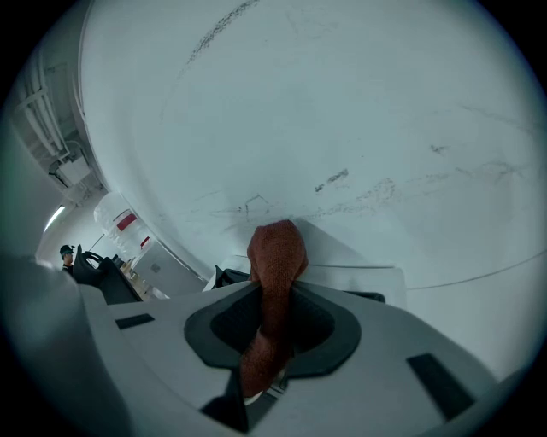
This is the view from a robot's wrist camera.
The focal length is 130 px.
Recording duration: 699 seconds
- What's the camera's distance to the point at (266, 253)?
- 10.2 cm
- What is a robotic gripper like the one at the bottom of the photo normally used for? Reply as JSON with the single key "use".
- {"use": "grasping and holding objects"}
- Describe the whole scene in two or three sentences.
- A gripper holds a soft-looking reddish-brown item in front of a white surface marked with dark scuffs. At the left edge, part of a room is visible, with pale pipes or fittings, a clear container and some dark items.
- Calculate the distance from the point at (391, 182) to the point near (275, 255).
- 9.5 cm
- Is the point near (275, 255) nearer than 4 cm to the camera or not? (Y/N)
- N
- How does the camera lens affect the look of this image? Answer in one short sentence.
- The wide fisheye lens bends straight lines and leaves the corners dark.
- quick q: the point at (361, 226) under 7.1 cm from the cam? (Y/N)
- N
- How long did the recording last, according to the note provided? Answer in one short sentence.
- The recording lasted 699 seconds.
